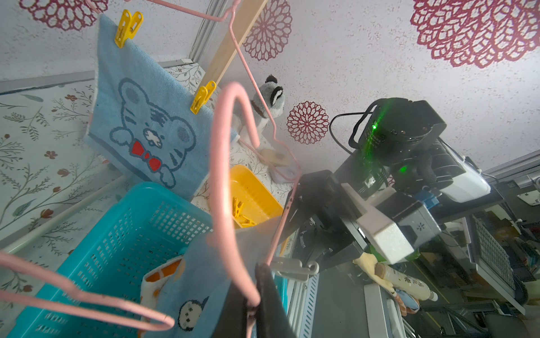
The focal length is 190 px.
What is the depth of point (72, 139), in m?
0.379
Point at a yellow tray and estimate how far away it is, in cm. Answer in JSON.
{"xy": [263, 208], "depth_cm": 59.8}
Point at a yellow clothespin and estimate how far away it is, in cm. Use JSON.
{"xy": [130, 24], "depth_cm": 25.2}
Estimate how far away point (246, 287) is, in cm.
6.3
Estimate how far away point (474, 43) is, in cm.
51.8
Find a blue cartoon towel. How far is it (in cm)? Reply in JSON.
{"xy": [145, 130], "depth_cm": 35.4}
